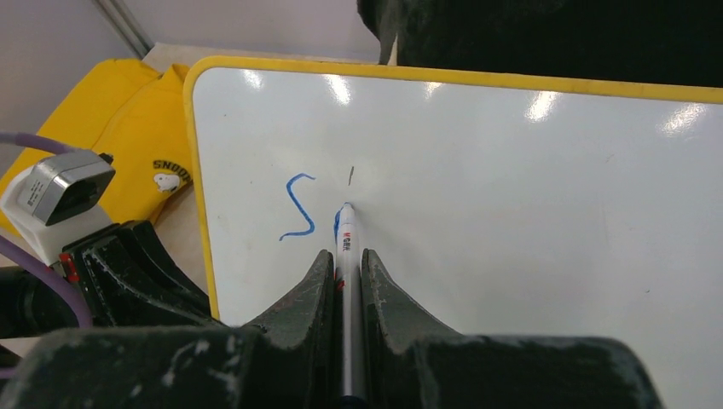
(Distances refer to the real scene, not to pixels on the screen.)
As the crow flies, point 495,181 to point 499,378 is 16 centimetres.
Of point 499,378 and point 580,264, the camera is farther from point 580,264.
Relative to point 577,150, point 285,167 is further back by 5 centimetres.
Of point 495,181 and point 78,24, the one with the larger depth is point 78,24.
